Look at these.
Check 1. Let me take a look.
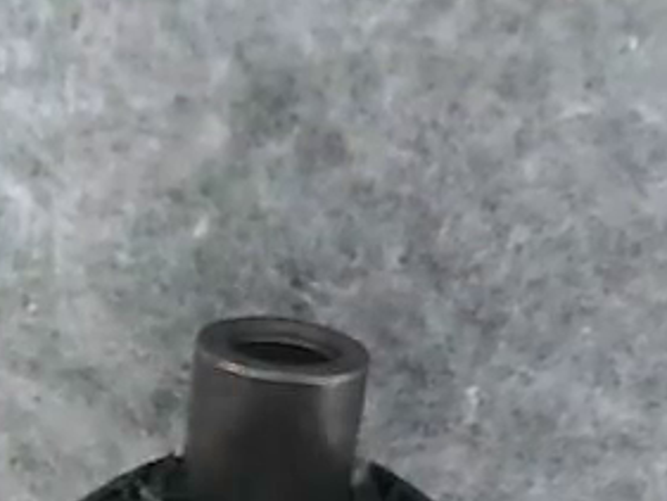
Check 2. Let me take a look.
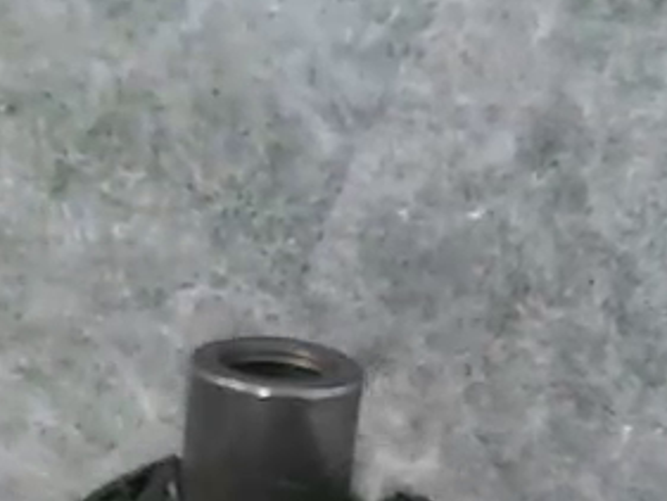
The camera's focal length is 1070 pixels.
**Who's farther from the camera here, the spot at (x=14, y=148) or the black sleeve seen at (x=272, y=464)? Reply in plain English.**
The spot at (x=14, y=148), by depth.

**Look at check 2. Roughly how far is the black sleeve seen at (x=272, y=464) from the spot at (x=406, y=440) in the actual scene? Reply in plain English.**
About 3.4 centimetres, straight-line.

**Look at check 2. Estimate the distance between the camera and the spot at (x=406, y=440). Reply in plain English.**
Approximately 14.4 centimetres.

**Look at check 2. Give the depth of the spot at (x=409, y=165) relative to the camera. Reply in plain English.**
It's 14.7 centimetres away.

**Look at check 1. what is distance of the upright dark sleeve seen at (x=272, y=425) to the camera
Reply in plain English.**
About 10.8 centimetres.

